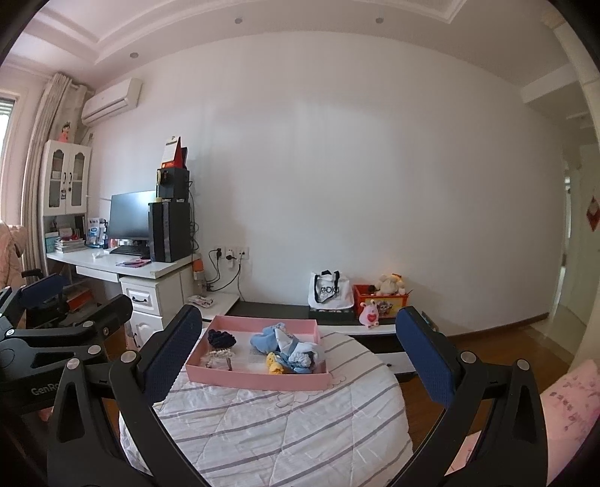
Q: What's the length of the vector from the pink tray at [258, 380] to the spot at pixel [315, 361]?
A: 12.2cm
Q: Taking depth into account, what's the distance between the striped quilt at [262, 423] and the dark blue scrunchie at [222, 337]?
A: 25.1cm
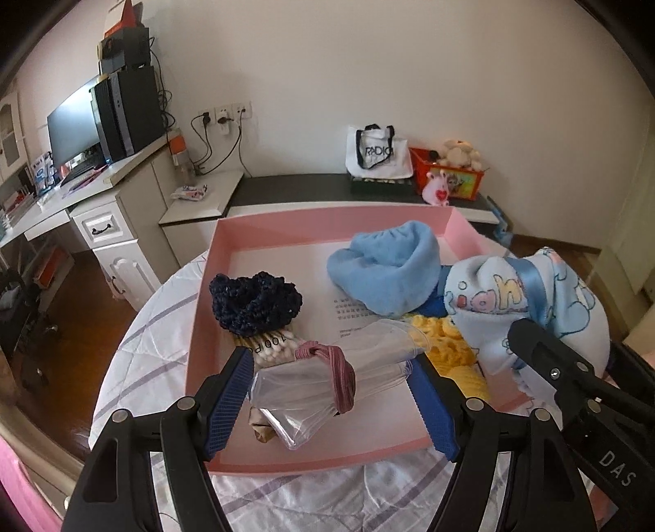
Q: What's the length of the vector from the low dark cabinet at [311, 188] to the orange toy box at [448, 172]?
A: 61.7cm
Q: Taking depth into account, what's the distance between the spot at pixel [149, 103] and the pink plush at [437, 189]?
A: 133.0cm
